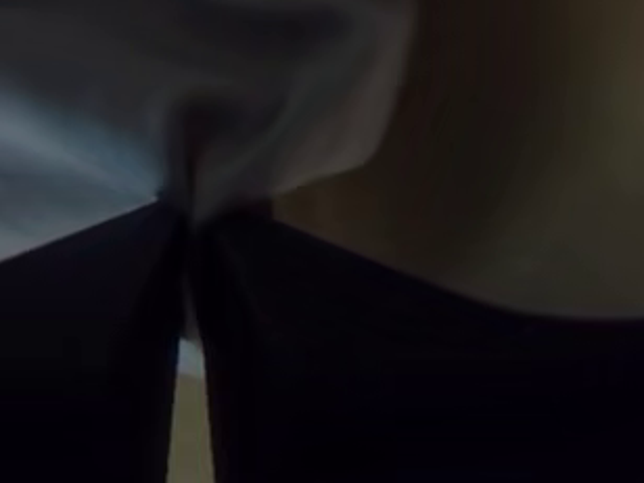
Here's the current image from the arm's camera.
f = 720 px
true distance point x=61, y=9 to point x=59, y=34 (cm)	0.5
distance from point x=624, y=107 to point x=592, y=231 (cm)	3.5
3D distance between point x=448, y=220 and point x=502, y=30 (cm)	4.9
depth margin point x=448, y=220 over point x=502, y=30 (cm)	3.1
camera-nearest of point x=624, y=107 and point x=360, y=49	point x=360, y=49
